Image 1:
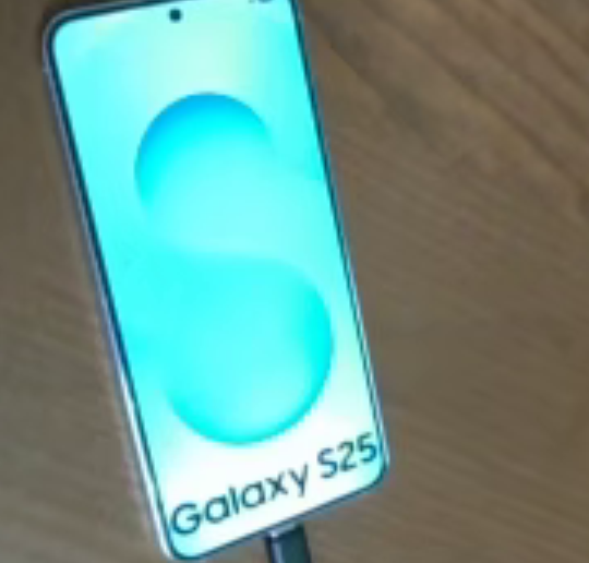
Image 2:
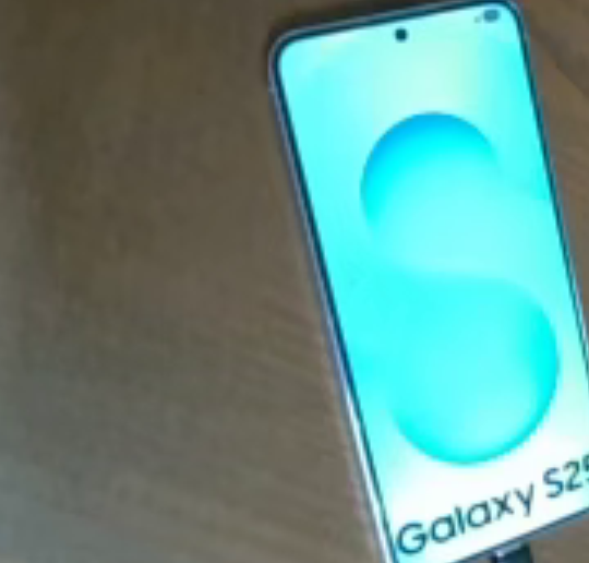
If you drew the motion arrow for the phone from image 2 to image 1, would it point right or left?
left
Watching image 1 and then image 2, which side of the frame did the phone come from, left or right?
left
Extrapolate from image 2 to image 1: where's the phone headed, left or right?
left
